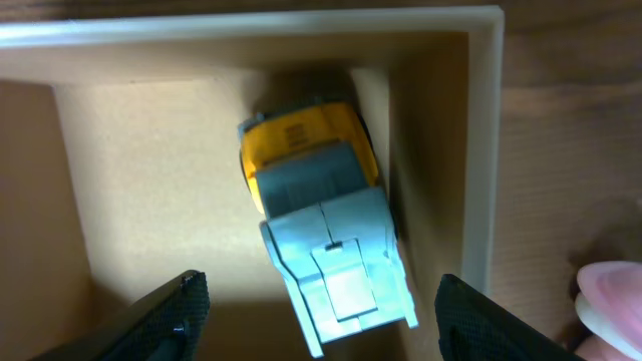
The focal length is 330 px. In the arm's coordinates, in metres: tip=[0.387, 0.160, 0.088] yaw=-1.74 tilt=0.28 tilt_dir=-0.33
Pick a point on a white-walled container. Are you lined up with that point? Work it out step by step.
White-walled container: at (132, 145)
Spot straight below the gripper: (314, 264)
Offset right in the image ~ -0.099 m
Offset up in the image ~ 0.040 m
Image right, in the arm's axes = (cos(yaw), sin(yaw)) = (cos(-1.74), sin(-1.74)) = (-0.168, -0.986)
Image up, in the arm's axes = (-sin(yaw), cos(yaw)) = (0.986, -0.168)
Move = offset right * image right + offset up * image up = -0.099 * (-0.168, -0.986) + 0.040 * (0.986, -0.168) = (0.056, 0.091) m
New position = tip + move = (0.387, 0.160) + (0.056, 0.091) = (0.443, 0.251) m
Distance to move = sqrt(0.056**2 + 0.091**2) = 0.107 m
Lined up (within 0.02 m)? 0.107 >= 0.02, so no
